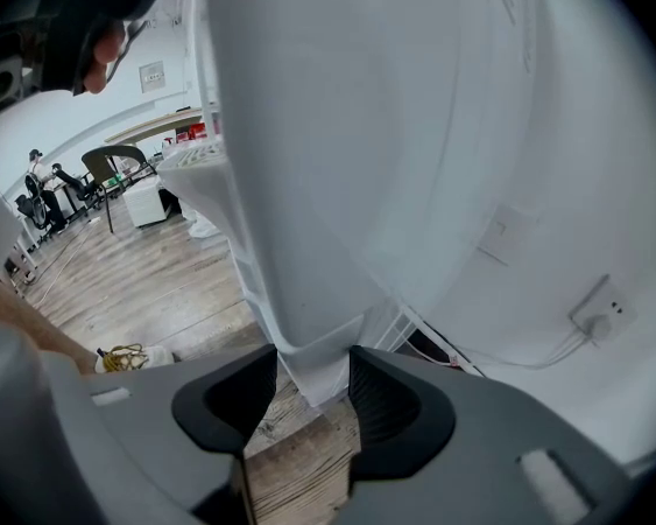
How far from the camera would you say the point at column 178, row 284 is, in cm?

54.4 cm

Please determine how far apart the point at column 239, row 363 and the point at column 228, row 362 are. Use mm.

5 mm

